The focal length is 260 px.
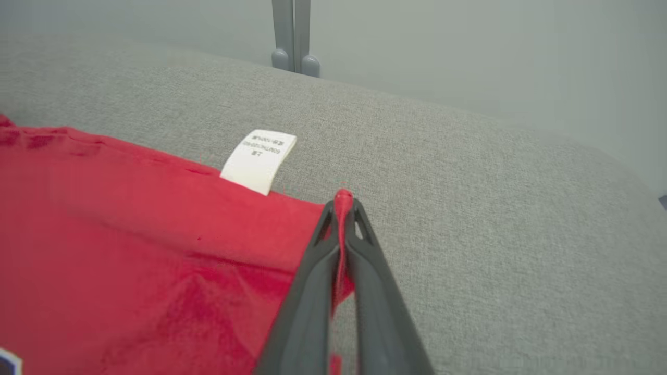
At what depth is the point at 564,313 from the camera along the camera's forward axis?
0.161m

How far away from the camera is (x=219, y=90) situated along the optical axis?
0.246 m

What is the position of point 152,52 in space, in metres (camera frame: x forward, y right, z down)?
(0.283, -0.203, -0.151)

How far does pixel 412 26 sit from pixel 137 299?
21.06 inches

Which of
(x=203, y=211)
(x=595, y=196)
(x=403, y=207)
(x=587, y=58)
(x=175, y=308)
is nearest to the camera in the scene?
(x=175, y=308)

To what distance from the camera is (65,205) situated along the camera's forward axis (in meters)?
0.153

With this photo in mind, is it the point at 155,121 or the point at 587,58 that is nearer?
the point at 155,121

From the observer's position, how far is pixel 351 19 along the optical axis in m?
0.473

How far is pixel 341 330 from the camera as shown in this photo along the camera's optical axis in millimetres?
139

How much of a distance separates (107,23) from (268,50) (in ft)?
1.375

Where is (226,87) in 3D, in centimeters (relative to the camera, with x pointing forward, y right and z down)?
(25.2, -10.5, -9.8)

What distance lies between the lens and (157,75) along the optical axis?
0.824 ft

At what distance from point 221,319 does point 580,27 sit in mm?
617

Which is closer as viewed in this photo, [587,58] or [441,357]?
[441,357]

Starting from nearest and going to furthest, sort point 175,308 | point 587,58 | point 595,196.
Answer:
point 175,308
point 595,196
point 587,58

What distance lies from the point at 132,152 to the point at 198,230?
84 millimetres

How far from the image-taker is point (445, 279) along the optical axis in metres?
0.163

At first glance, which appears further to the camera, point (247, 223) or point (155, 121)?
point (155, 121)

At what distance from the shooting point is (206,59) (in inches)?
11.40

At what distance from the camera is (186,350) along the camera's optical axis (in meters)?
0.123

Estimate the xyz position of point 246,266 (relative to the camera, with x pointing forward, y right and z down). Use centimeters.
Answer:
(14.6, -4.9, 4.5)

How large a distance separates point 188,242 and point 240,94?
0.516ft

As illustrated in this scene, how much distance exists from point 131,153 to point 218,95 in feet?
0.316
